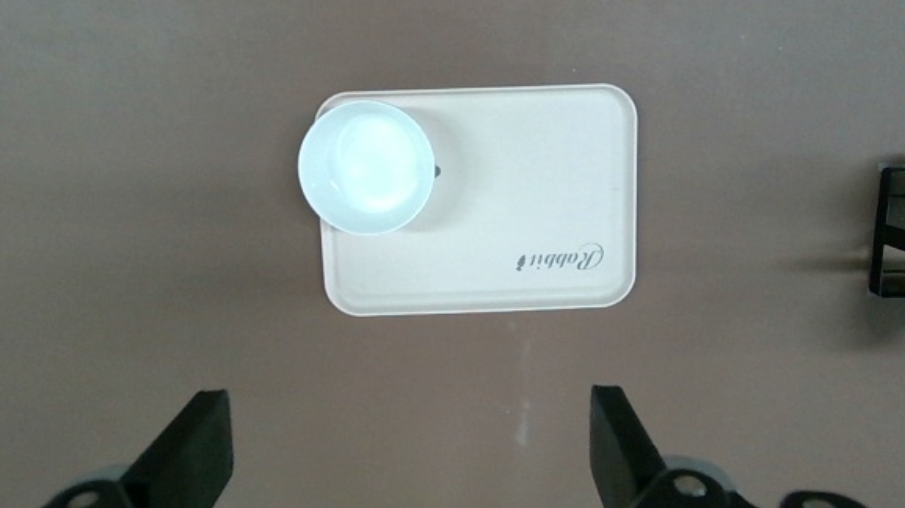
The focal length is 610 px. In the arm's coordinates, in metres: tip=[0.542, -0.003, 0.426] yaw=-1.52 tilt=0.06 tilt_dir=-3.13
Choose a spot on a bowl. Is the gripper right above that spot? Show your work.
Bowl: at (364, 162)
Spot straight below the gripper: (442, 167)
Error right in the picture ≈ -0.072 m
Error up in the picture ≈ 0.009 m
Picture right, in the arm's axes = (cos(yaw), sin(yaw)) = (cos(-1.52), sin(-1.52)) = (0.051, -0.999)
Picture up, in the arm's axes = (-sin(yaw), cos(yaw)) = (0.999, 0.051)
Move = error right × picture right + error up × picture up = -0.072 × (0.051, -0.999) + 0.009 × (0.999, 0.051) = (0.005, 0.072) m
Target = tip + move = (0.542, -0.003) + (0.005, 0.072) = (0.547, 0.069) m
Distance to move = √(0.005² + 0.072²) = 0.072 m
Lined up (within 0.02 m)? 0.072 ≥ 0.02, so no
